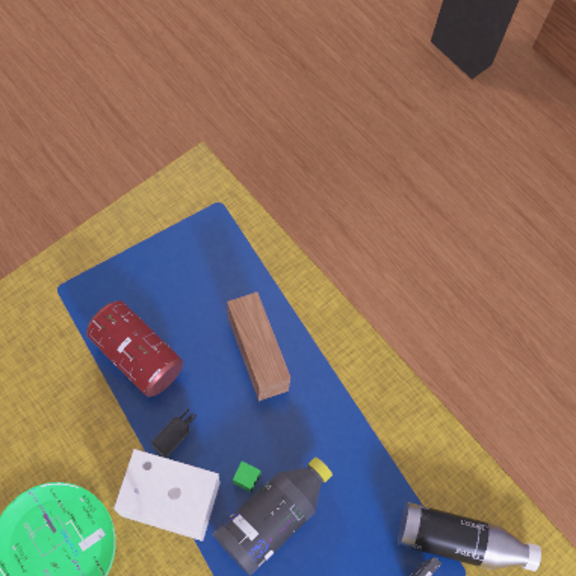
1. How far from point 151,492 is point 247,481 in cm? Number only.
12
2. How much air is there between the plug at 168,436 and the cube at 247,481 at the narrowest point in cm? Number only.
8
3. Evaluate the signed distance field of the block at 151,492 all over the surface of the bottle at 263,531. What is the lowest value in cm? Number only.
1
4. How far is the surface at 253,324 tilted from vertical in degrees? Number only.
90
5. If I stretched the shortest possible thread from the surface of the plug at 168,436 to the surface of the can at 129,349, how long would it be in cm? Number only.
4
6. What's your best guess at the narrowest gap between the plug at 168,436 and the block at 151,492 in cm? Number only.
1
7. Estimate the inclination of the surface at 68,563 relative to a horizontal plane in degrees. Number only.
0
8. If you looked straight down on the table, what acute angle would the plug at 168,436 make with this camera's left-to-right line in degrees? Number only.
50
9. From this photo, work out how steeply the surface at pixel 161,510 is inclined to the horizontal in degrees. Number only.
0
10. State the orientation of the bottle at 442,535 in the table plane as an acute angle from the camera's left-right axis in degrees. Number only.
13
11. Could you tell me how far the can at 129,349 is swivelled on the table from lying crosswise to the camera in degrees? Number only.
44
